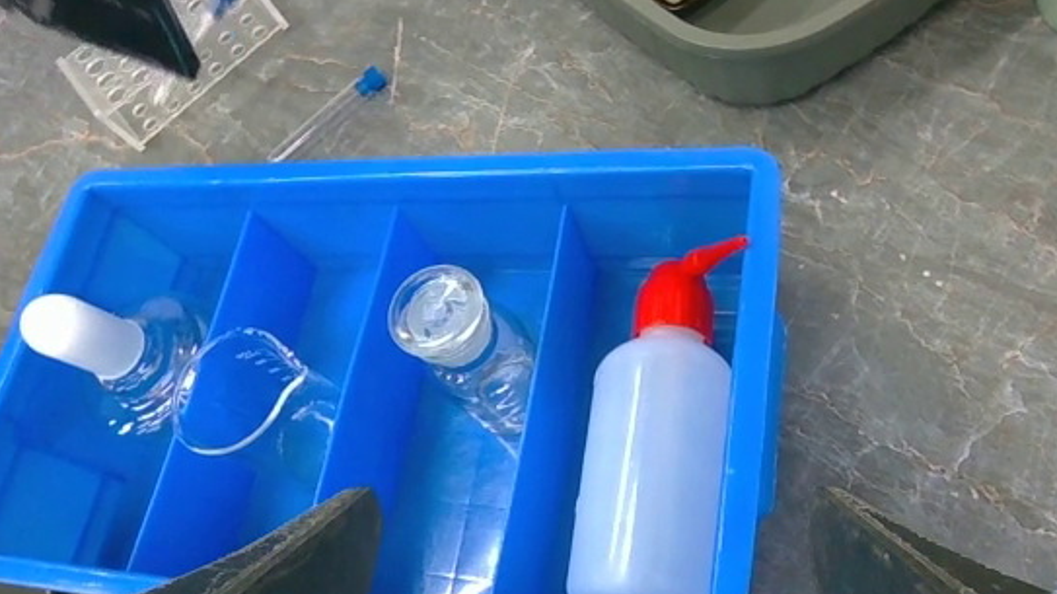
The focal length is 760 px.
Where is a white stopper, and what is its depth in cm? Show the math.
Pixel: (67, 328)
Edges: (70, 365), (93, 307)
Span in the image = √((93 − 70)² + (365 − 307)²) = 62 px
Physical span ≈ 2.7 cm
Depth = focal length × physical span ÷ span in the image = 760 × 2.7 ÷ 62 = 33.1 cm
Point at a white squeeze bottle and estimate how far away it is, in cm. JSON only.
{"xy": [655, 452], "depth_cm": 28.4}
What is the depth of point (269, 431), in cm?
38.7
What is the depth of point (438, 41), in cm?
47.1
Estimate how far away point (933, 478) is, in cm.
31.3
